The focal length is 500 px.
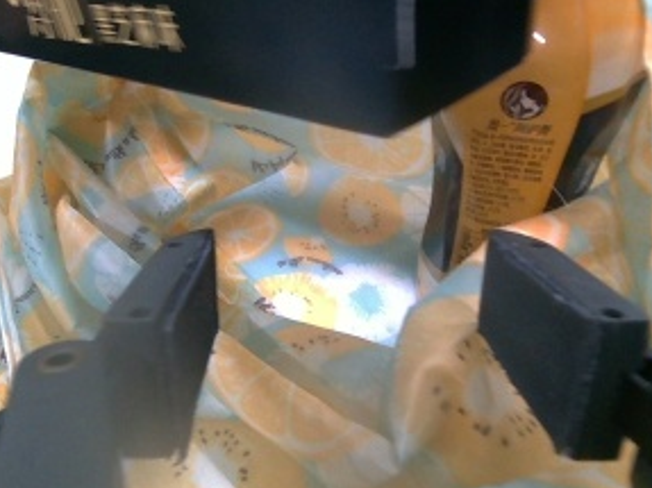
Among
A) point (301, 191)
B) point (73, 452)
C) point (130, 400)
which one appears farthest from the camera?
point (301, 191)

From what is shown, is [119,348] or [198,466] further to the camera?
[198,466]

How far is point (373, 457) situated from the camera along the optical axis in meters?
0.096

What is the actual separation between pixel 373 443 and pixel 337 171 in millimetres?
184

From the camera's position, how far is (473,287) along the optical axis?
95mm

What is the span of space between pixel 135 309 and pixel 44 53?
10.1 cm

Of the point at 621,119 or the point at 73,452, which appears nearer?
the point at 73,452

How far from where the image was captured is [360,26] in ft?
0.239

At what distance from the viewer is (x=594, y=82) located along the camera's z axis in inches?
4.58

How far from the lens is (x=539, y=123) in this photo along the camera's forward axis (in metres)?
0.124

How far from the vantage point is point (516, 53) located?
78mm

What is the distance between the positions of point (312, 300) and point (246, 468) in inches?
4.09

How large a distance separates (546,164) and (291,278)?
5.23 inches

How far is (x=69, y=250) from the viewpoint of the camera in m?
0.167

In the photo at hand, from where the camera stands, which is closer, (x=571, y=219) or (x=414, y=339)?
(x=414, y=339)

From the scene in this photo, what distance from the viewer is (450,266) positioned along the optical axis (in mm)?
179

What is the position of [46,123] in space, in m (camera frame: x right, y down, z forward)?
(-0.110, -0.047, 0.188)

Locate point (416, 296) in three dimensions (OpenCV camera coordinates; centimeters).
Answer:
(4.1, 2.3, 22.4)

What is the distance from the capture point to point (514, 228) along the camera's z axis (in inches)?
5.56

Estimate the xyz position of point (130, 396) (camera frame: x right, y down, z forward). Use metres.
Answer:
(-0.027, 0.021, 0.068)

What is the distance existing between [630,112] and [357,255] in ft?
0.443

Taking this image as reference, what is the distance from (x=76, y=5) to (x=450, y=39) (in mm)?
90

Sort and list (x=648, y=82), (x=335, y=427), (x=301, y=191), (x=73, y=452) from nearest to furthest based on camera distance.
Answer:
(x=73, y=452) → (x=335, y=427) → (x=648, y=82) → (x=301, y=191)
